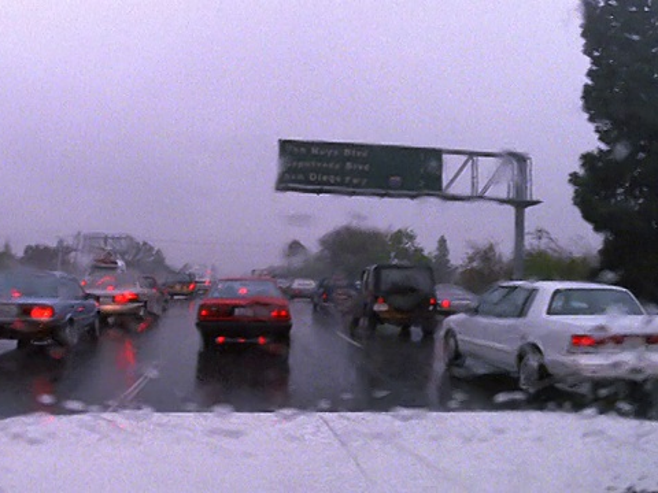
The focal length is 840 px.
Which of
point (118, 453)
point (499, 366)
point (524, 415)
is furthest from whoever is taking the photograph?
point (499, 366)

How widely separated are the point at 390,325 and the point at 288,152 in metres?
3.60

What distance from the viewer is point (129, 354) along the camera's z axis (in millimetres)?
10182

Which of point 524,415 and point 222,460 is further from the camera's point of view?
point 524,415

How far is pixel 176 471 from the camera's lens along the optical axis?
5136 mm

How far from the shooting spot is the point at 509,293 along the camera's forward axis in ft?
28.0

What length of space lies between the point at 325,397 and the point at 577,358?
2473mm

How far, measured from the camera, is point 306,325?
10.2 meters

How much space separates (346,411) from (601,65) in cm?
361

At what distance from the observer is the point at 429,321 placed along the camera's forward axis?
967cm

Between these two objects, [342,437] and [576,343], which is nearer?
[342,437]

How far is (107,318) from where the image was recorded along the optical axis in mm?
9360

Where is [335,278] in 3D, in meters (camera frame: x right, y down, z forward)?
(0.06, 0.30, 7.76)

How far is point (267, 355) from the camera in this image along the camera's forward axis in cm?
1098

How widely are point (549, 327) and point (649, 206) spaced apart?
1603 millimetres

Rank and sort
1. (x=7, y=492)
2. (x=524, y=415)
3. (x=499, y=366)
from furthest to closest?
(x=499, y=366), (x=524, y=415), (x=7, y=492)

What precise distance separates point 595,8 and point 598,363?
2903mm

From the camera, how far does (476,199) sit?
7591 mm

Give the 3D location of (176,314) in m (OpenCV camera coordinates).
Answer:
(-1.89, 0.84, 10.39)

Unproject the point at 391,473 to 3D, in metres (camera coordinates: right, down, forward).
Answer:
(0.38, 1.40, 5.21)

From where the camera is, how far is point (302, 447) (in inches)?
224

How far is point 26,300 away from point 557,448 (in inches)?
178
